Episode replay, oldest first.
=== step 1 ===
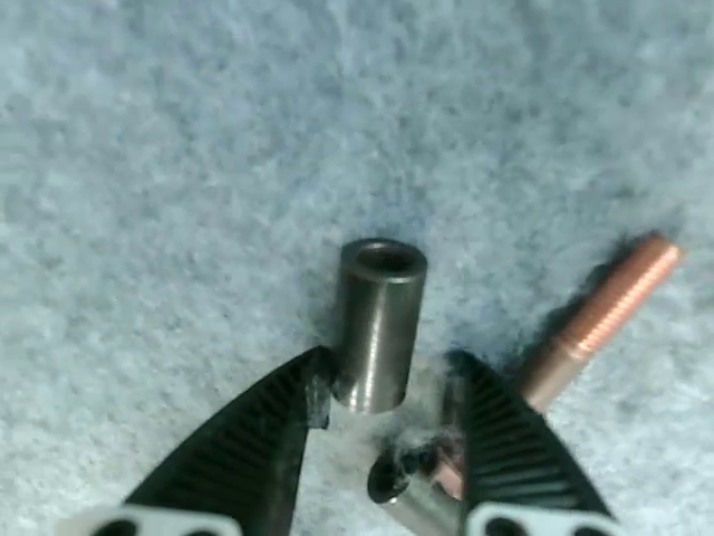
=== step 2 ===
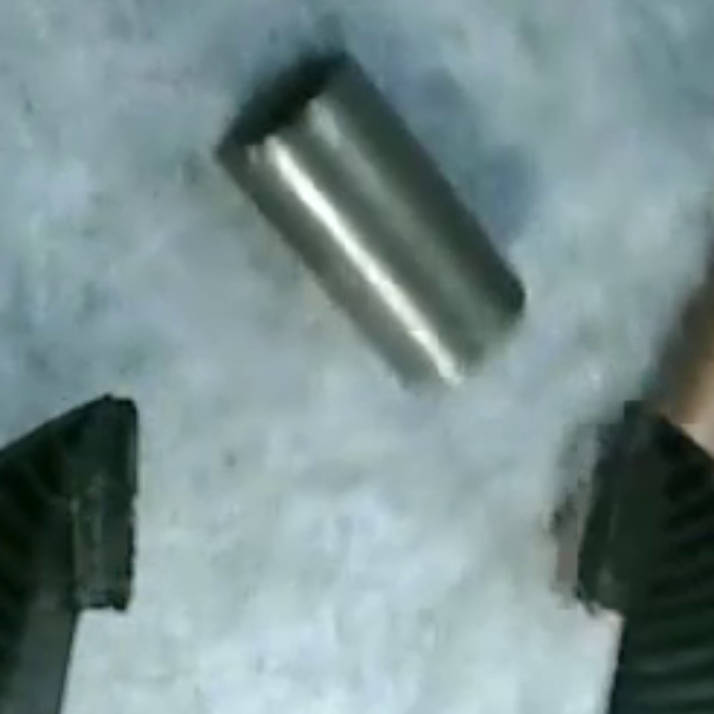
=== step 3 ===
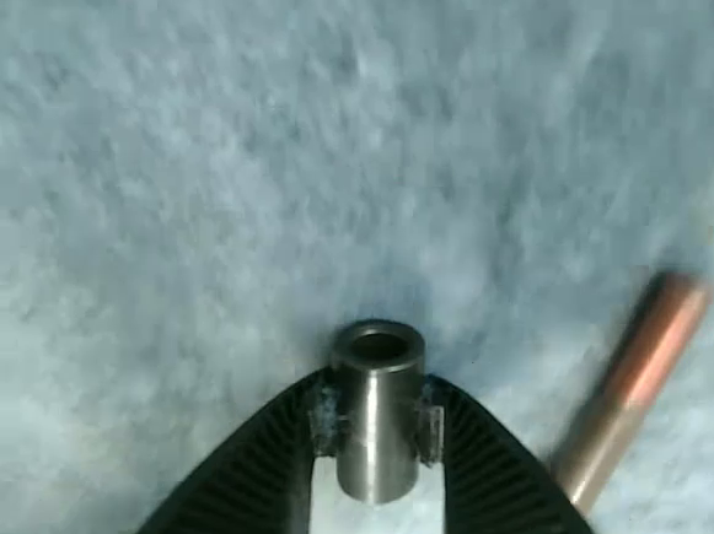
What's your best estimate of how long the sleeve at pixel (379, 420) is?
about 4.1cm
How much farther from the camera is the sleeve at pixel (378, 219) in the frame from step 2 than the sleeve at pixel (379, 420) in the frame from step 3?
2.3cm
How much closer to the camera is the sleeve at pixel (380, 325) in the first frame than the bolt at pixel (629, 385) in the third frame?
2.9cm
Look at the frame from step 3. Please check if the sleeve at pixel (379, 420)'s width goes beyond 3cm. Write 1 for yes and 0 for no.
0
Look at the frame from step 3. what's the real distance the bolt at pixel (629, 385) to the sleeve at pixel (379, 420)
about 5.9cm
